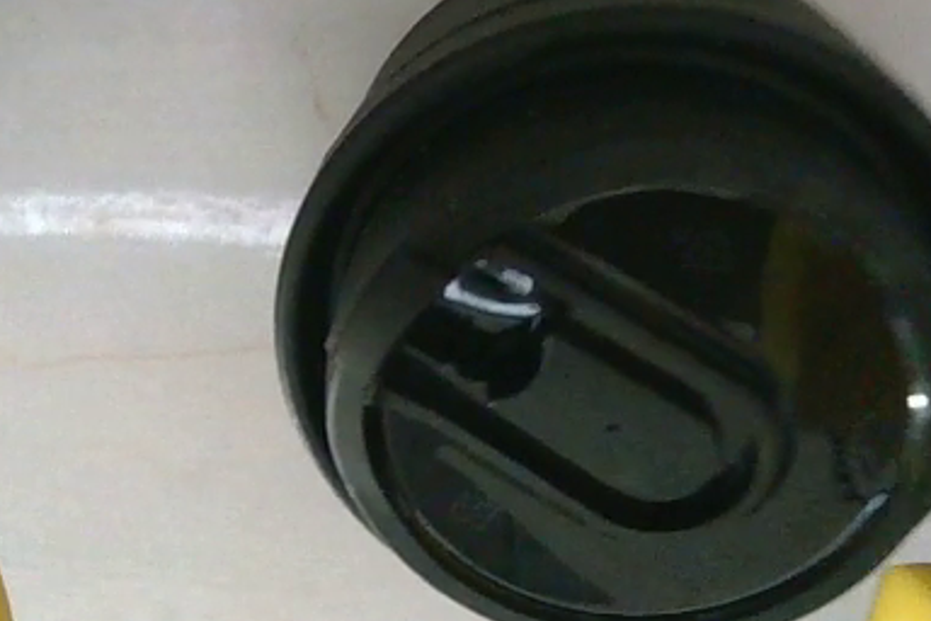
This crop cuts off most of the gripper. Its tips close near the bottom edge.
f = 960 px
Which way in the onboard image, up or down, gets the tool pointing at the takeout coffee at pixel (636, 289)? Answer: Up
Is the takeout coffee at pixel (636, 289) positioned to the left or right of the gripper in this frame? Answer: Right
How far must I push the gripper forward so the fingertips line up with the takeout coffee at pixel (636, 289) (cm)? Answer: 3.2 centimeters
